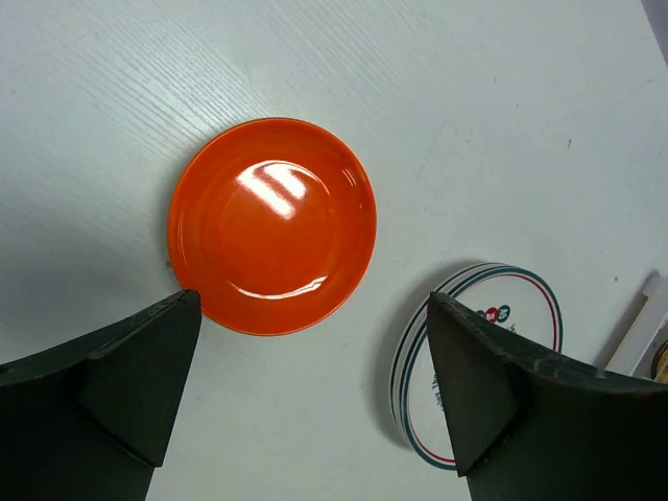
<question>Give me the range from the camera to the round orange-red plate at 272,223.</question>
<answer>That's 11.6 inches.</answer>
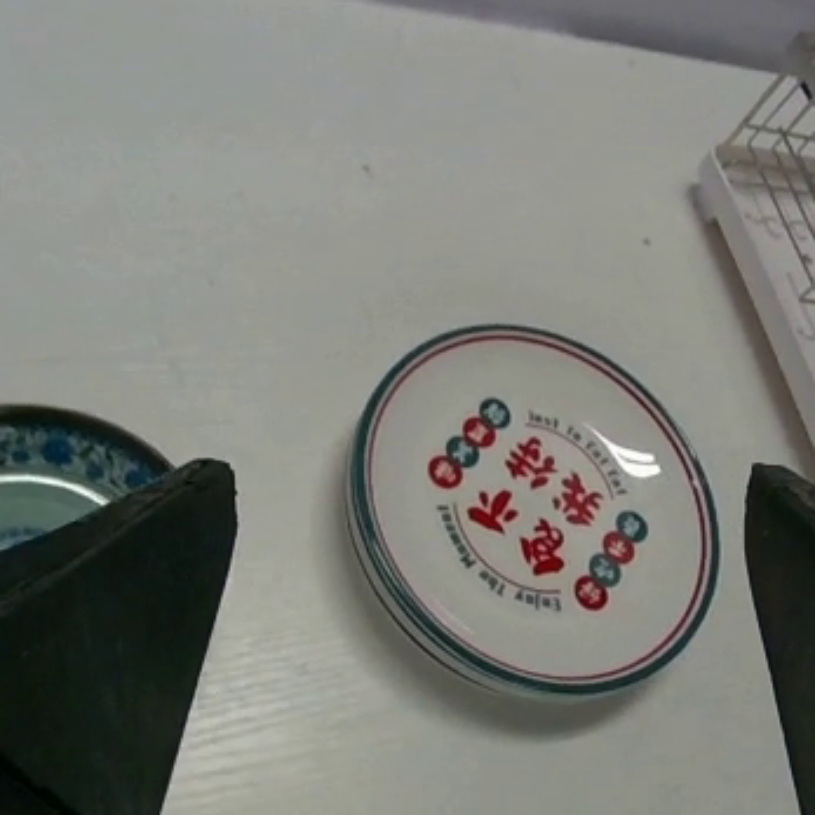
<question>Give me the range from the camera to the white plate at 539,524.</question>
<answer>That's 18.5 inches.</answer>
